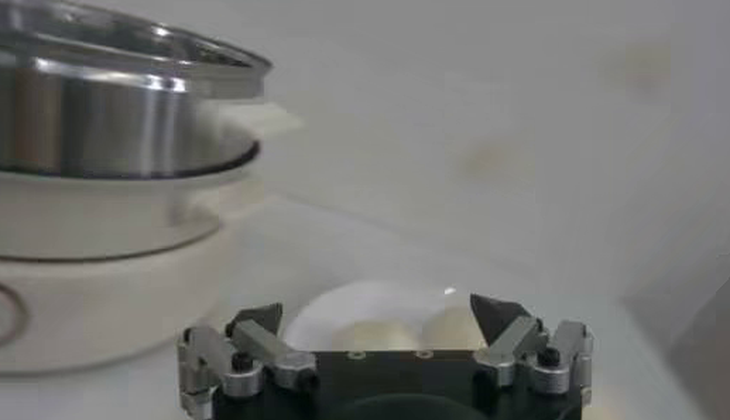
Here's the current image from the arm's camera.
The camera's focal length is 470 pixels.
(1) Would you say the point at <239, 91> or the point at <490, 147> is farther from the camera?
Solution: point at <490, 147>
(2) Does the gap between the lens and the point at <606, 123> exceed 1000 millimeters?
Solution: no
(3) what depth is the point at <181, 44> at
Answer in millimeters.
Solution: 477
